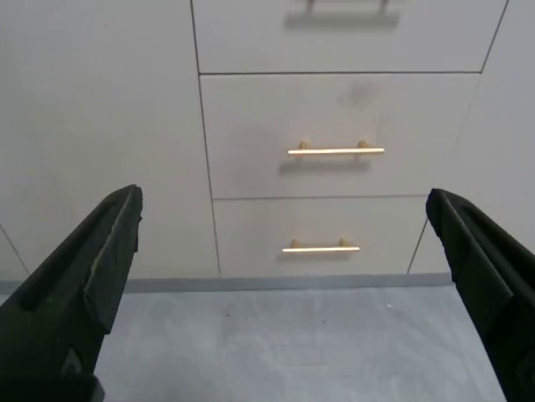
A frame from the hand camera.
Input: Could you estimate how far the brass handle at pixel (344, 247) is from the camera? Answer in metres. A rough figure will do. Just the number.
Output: 0.80
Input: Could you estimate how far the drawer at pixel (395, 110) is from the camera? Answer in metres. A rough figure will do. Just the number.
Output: 0.59
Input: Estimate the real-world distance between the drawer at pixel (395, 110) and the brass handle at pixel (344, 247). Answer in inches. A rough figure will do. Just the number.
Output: 12
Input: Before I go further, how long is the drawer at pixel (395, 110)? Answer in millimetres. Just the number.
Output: 418
